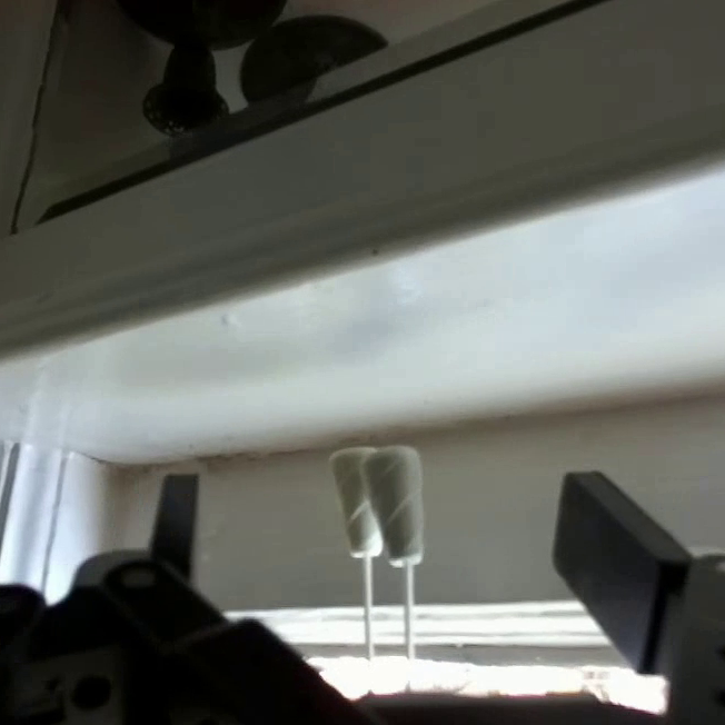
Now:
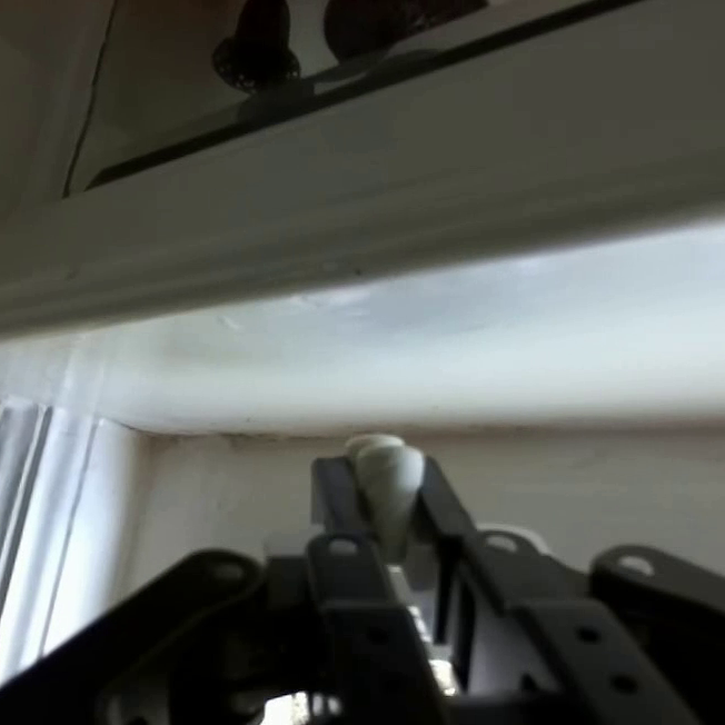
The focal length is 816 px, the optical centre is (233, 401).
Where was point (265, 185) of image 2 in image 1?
[236, 199]
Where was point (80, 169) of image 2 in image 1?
[27, 209]
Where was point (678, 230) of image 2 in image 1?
[691, 180]
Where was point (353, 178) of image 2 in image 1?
[328, 183]
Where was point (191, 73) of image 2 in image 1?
[123, 118]
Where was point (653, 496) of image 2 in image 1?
[644, 470]
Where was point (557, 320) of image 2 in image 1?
[561, 290]
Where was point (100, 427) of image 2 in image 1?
[70, 461]
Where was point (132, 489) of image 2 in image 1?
[104, 526]
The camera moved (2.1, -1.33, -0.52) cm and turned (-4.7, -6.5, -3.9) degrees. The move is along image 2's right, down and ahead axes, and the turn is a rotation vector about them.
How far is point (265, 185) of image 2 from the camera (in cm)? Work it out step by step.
In image 1: (236, 199)
Lens distortion: small
Corrected for the turn = (236, 199) rotated by (4.7, 6.5, 3.9) degrees = (347, 128)
Shift in x = 347 − 265 = 82 px
Pixels from centre = 347 − 233 = 114 px
Depth = (focal length × move right − pixels from centre × move ahead) / shift = (816 × 2.1 − 114 × (-0.52)) / 82 = (1713.6 − (-59.28)) / 82 = 1772.88 / 82 = 21.6 cm
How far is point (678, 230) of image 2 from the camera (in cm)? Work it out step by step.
In image 1: (691, 180)
Lens distortion: small
Corrected for the turn = (691, 180) rotated by (4.7, 6.5, 3.9) degrees = (854, 125)
Shift in x = 854 − 678 = 176 px
Pixels from centre = 854 − 233 = 621 px
Depth = (focal length × move right − pixels from centre × move ahead) / shift = (816 × 2.1 − 621 × (-0.52)) / 176 = (1713.6 − (-322.92)) / 176 = 2036.52 / 176 = 11.6 cm
